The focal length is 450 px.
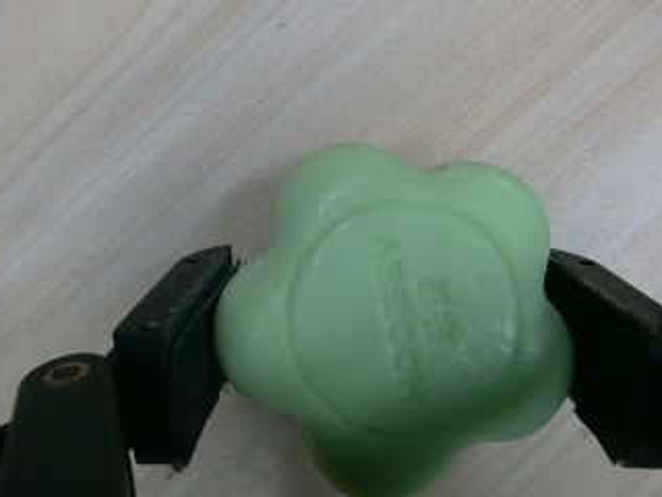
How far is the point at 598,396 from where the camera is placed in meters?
0.073

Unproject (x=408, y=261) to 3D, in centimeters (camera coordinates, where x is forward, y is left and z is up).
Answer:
(7.0, -1.2, -0.2)

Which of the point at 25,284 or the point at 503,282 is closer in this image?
the point at 503,282

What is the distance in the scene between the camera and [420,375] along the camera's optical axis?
2.73 inches

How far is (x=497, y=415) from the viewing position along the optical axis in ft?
0.232

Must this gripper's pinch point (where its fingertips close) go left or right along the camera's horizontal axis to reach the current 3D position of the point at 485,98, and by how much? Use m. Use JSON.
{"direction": "right", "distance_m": 0.026}

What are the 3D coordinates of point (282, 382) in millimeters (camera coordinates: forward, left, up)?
(72, 8, -21)

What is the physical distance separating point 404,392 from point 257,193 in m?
0.062

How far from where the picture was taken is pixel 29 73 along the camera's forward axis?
11.1cm

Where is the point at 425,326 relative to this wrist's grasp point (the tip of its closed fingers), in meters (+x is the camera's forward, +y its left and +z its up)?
(-0.044, -0.002, -0.005)

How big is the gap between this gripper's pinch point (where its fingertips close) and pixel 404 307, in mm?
44

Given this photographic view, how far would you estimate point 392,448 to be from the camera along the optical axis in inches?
2.78

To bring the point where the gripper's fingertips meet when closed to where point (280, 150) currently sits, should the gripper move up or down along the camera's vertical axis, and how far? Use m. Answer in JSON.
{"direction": "up", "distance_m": 0.032}

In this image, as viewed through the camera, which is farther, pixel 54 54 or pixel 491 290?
pixel 54 54

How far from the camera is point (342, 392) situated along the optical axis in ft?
0.229

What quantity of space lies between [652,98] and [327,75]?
8.2 centimetres

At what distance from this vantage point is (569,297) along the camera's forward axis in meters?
0.079

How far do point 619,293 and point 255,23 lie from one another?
0.324 ft

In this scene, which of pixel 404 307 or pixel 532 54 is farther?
pixel 532 54

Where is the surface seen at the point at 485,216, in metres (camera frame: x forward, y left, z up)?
(0.072, -0.025, 0.005)

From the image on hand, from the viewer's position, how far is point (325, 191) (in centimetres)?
7.2

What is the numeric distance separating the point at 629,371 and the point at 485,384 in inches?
0.84

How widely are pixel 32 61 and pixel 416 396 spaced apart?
0.386ft

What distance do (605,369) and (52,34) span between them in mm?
139

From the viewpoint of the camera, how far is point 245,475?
0.111 metres
